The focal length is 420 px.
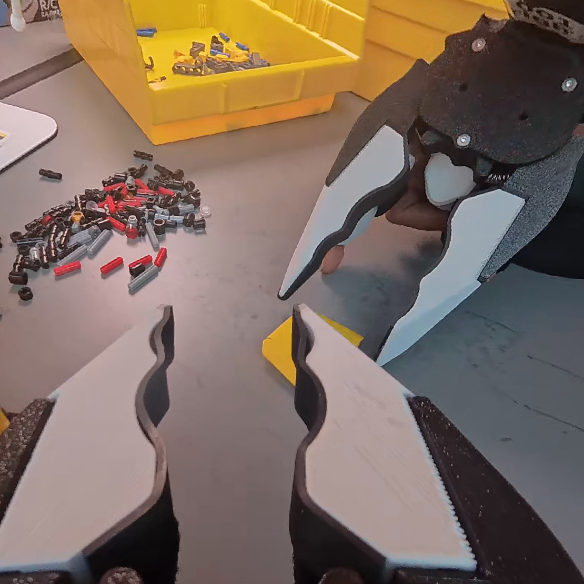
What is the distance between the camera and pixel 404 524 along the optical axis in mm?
66

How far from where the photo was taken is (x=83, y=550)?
0.180ft

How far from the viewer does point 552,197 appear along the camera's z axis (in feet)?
0.70

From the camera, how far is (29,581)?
5.0 cm

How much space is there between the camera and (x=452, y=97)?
227 millimetres

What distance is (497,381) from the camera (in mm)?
242

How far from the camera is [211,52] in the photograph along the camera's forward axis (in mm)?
520

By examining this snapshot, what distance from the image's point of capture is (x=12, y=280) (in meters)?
0.23

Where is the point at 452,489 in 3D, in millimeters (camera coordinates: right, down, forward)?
(27, 35, 73)

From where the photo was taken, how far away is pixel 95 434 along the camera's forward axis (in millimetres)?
77
